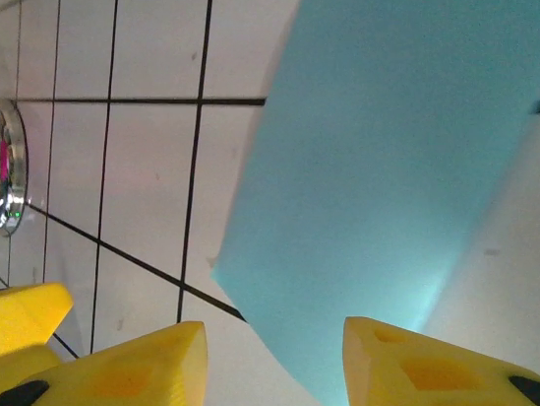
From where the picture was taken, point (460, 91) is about 121 mm away.
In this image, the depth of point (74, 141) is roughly 305 mm.
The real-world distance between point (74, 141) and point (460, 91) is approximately 284 mm.
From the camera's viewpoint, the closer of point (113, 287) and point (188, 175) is point (188, 175).
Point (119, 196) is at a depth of 259 mm.
